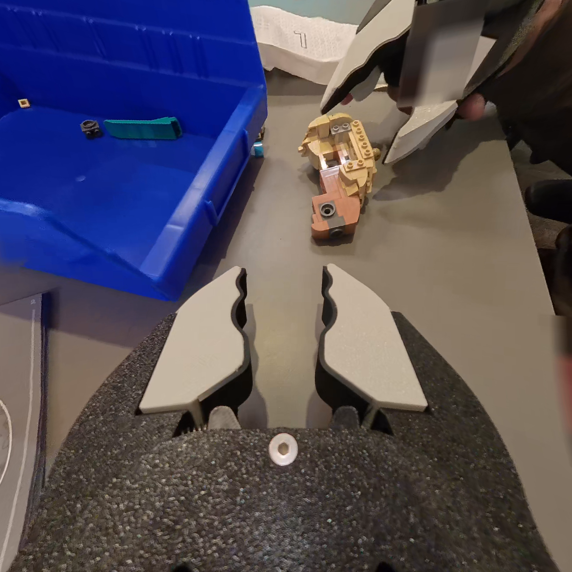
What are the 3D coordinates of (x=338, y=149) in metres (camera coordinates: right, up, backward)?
(0.045, 0.116, -0.205)

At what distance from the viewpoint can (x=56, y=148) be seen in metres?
0.237

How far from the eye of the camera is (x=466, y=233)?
208 mm

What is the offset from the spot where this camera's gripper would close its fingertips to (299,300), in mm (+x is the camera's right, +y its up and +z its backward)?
(11, -20, -32)

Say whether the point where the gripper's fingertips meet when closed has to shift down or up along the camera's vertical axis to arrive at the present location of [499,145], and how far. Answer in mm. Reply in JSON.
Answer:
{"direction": "up", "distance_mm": 145}

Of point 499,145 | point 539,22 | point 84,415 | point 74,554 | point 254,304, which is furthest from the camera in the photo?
point 499,145

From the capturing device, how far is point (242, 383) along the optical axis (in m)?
0.072

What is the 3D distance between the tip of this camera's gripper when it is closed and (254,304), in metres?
0.043

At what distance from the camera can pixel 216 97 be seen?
0.221 m

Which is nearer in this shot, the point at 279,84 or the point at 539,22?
the point at 539,22

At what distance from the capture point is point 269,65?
29.1cm

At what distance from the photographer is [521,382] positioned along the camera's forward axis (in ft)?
0.508

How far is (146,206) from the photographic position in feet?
0.684

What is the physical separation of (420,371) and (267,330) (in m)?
0.109

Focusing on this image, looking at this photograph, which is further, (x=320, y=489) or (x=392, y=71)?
(x=392, y=71)

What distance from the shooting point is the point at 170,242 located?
0.439ft

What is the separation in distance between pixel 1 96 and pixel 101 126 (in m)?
0.103

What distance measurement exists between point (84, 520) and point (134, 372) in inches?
1.35

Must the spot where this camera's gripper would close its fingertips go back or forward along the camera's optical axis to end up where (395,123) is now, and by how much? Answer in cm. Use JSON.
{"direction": "forward", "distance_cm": 13.3}

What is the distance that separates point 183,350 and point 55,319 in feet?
0.496

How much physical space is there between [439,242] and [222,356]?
0.674 ft

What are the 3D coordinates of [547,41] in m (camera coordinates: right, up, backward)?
(0.226, 0.211, -0.207)

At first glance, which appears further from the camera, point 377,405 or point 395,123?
point 395,123

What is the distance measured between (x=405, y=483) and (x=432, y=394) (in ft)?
0.087

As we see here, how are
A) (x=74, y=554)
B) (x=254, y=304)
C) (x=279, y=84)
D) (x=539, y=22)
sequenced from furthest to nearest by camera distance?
(x=279, y=84) → (x=539, y=22) → (x=254, y=304) → (x=74, y=554)

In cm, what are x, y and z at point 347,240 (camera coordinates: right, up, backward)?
(5.1, 3.8, -20.1)

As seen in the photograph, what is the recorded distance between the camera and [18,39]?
0.219 metres
